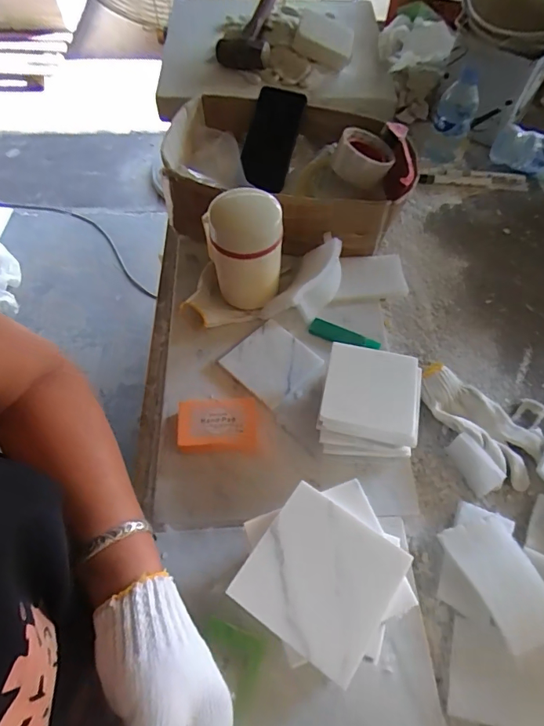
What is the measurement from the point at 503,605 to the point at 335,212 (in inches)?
20.21

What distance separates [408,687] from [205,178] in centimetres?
67.6

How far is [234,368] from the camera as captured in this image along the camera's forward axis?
0.61 metres

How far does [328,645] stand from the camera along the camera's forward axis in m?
0.31

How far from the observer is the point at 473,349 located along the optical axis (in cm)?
64.7

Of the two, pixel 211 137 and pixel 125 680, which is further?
pixel 211 137

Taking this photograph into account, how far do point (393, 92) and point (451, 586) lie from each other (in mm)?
826

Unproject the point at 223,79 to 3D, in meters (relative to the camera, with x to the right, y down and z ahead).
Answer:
(-0.094, -0.551, 0.890)

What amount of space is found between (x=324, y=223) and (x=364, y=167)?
93mm

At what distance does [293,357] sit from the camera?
2.033ft

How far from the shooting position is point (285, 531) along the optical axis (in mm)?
350

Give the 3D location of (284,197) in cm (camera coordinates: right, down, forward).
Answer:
(1.8, -22.6, 62.3)

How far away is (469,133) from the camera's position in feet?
2.61

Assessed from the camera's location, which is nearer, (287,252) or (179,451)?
(179,451)

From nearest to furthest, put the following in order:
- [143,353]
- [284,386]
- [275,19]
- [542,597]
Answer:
[542,597]
[284,386]
[275,19]
[143,353]

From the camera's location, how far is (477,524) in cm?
50.3

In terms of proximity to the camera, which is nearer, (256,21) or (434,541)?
(434,541)

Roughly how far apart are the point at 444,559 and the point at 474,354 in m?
0.29

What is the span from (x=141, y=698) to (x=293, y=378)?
15.59 inches

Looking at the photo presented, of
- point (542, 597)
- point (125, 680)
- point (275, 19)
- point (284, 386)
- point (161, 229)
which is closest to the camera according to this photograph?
point (125, 680)

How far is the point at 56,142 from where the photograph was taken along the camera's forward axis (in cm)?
165.0

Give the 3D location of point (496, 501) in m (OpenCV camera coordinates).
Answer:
(0.265, 0.163, 0.540)

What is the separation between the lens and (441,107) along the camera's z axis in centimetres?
76.9
